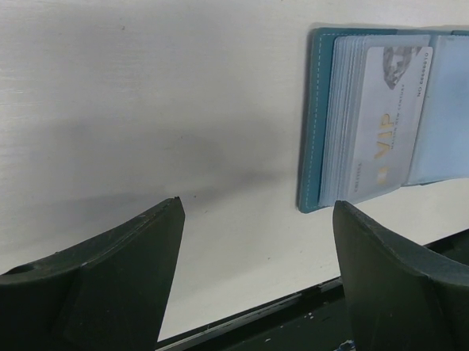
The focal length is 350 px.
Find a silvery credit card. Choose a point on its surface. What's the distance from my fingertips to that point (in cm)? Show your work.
Where the fingertips would meet: at (258, 205), depth ≈ 14.9 cm
Silvery credit card: at (397, 64), depth ≈ 18.3 cm
Ahead = object depth - fingertip depth = 18.3 - 14.9 = 3.4 cm
Right of the fingertips ≈ 7.3 cm
Down from the fingertips ≈ -7.1 cm
Straight-line distance = sqrt(ahead^2 + right^2 + down^2) = sqrt(3.4^2 + 7.3^2 + (-7.1)^2) = 10.7 cm
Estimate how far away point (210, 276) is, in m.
0.197
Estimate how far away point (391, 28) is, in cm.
19.3
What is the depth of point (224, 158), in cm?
17.2
